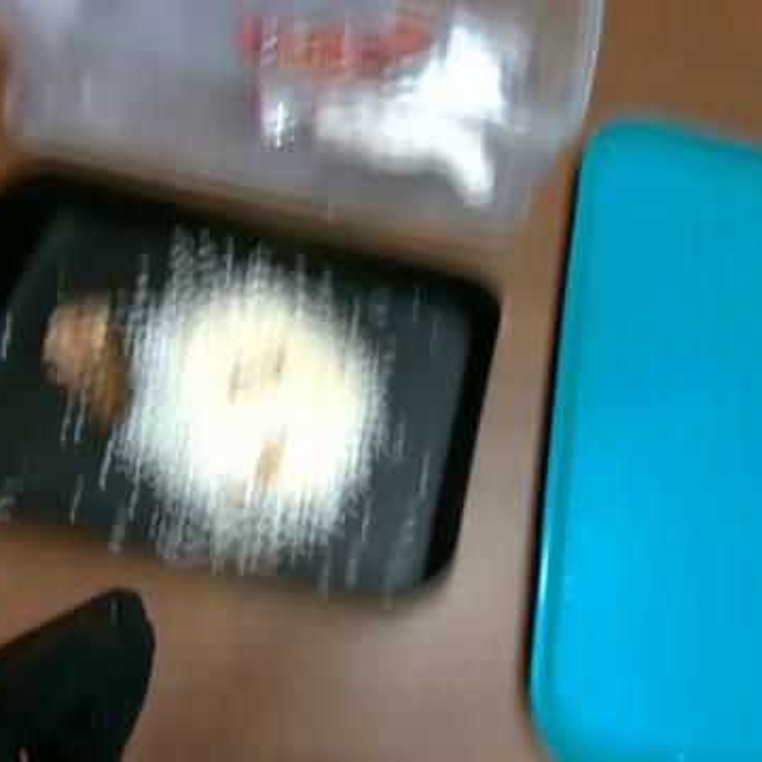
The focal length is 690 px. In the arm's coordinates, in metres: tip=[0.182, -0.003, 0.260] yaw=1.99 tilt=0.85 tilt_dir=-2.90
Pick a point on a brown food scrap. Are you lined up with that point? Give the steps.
Brown food scrap: at (83, 346)
Going straight down, the gripper lands at: (369, 647)
Gap right in the picture: about -0.156 m
Gap up in the picture: about 0.141 m
Picture right, in the arm's axes = (cos(yaw), sin(yaw)) = (cos(1.99), sin(1.99)) = (-0.407, 0.913)
Picture up, in the arm's axes = (-sin(yaw), cos(yaw)) = (-0.913, -0.407)
Move = gap right * picture right + gap up * picture up = -0.156 * (-0.407, 0.913) + 0.141 * (-0.913, -0.407) = (-0.065, -0.200) m
Goal = tip + move = (0.182, -0.003) + (-0.065, -0.200) = (0.117, -0.203) m
Length of the move = sqrt((-0.065)^2 + (-0.200)^2) = 0.210 m
Lined up (within 0.02 m)? 0.210 >= 0.02, so no
